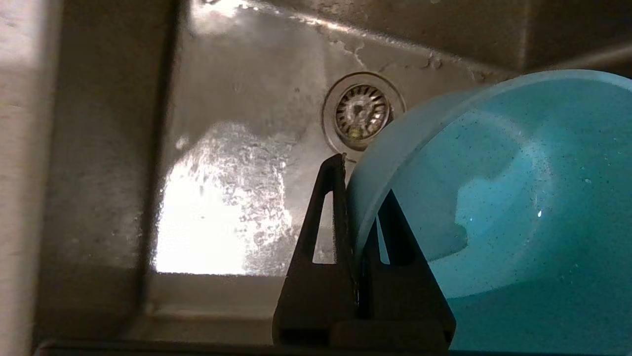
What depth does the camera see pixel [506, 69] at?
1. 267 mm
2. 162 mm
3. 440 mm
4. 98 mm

3. 440 mm

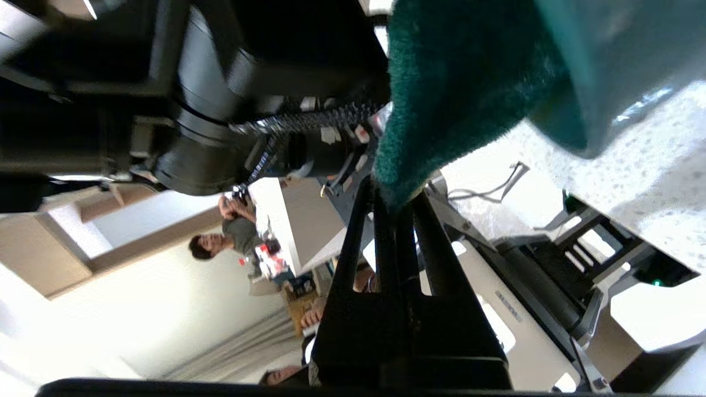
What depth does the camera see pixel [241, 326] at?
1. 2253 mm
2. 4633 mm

2. 4633 mm

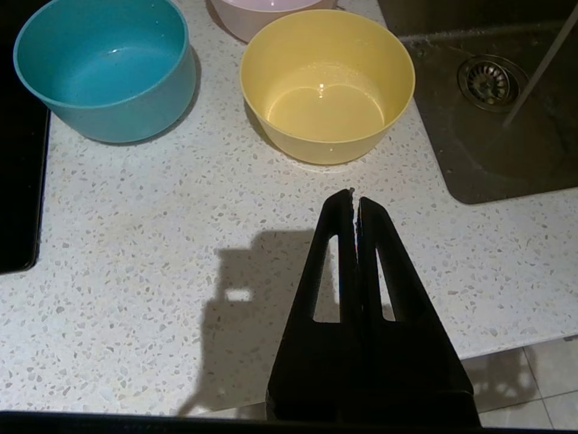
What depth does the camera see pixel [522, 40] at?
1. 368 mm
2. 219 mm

1. 368 mm

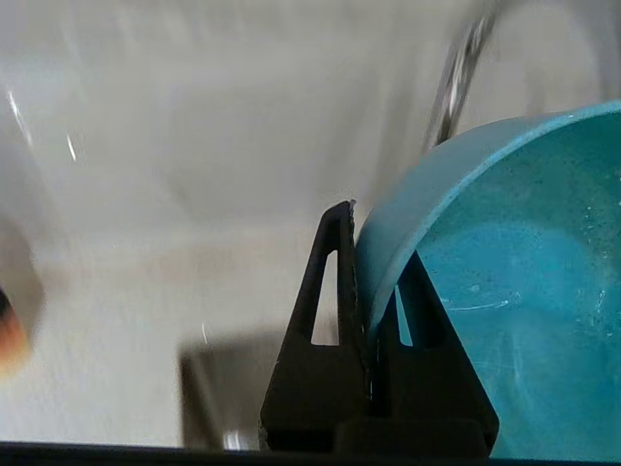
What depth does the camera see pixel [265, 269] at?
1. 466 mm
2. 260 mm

1. 466 mm

